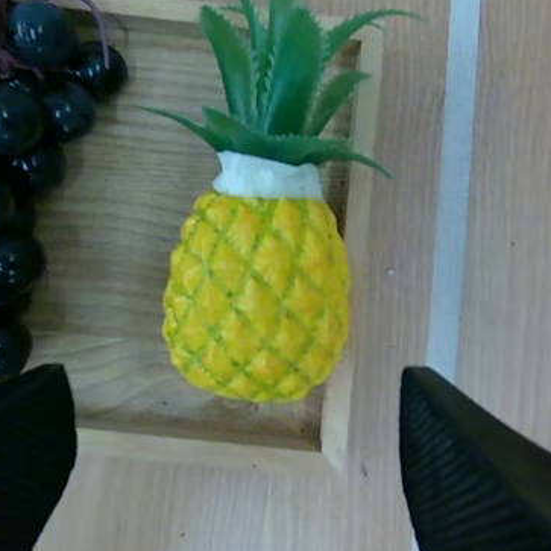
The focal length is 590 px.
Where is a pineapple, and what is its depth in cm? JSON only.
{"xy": [257, 295], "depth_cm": 15.9}
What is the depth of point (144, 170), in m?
0.218
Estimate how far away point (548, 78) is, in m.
0.232
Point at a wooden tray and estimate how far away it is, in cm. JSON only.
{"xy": [108, 228], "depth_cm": 21.6}
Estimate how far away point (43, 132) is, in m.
0.190
